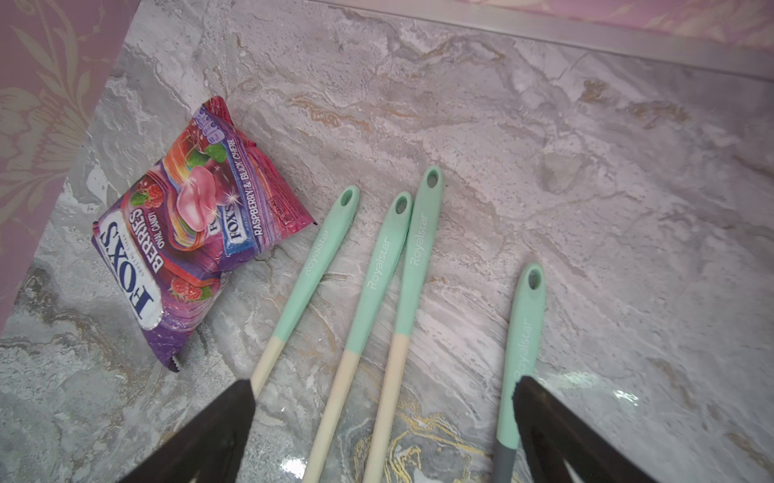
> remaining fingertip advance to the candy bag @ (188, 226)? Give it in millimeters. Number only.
108
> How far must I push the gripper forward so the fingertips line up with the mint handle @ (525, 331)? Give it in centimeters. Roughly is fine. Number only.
7
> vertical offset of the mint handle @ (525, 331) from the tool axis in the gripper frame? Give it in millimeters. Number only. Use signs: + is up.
-41
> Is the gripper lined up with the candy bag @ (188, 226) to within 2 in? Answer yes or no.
no
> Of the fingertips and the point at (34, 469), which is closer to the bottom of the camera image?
the point at (34, 469)
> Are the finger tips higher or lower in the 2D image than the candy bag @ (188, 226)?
lower
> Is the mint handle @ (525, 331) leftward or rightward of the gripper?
right
